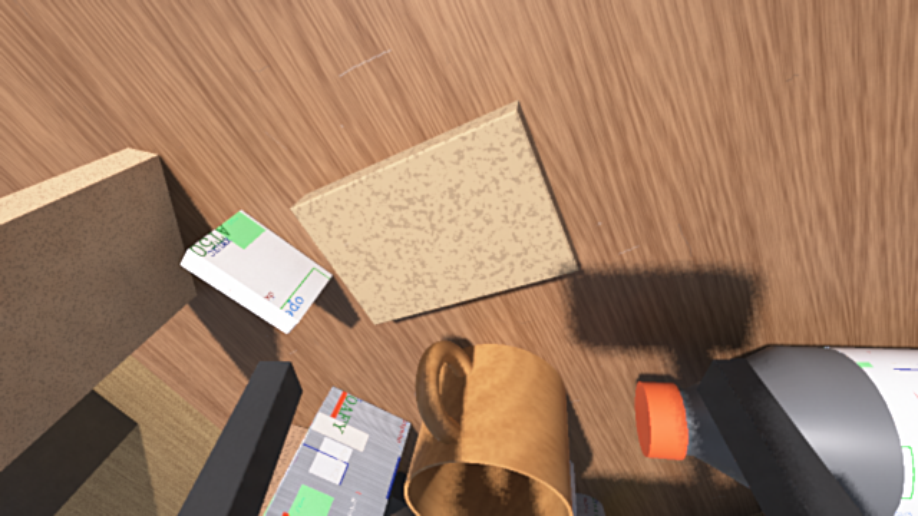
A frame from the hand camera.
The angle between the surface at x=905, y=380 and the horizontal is 87°.
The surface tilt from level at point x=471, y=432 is 90°.
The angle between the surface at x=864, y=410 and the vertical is 23°.
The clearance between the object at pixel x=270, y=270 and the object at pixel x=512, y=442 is 5.4cm.
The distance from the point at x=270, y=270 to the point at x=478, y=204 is 9.7cm.
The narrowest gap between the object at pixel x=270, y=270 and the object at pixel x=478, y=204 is 1.5cm.
